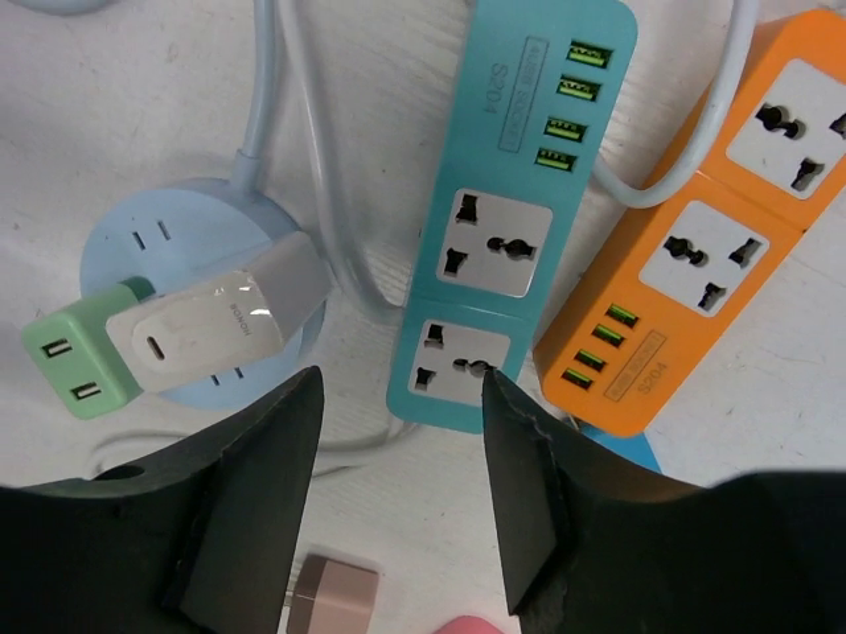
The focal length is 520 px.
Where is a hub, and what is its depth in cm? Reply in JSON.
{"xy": [146, 237], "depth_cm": 21.0}
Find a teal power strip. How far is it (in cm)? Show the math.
Location: (508, 197)
Edges: (432, 190), (572, 225)
Span in the image = √((572 − 432)² + (225 − 190)²) = 144 px
Physical span ≈ 4.8 cm
Depth = focal length × physical span / span in the image = 520 × 4.8 / 144 = 17.3 cm
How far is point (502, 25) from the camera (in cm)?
14.9
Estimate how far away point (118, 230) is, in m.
0.211
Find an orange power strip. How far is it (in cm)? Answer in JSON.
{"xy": [688, 289], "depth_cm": 19.1}
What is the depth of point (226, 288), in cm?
15.3
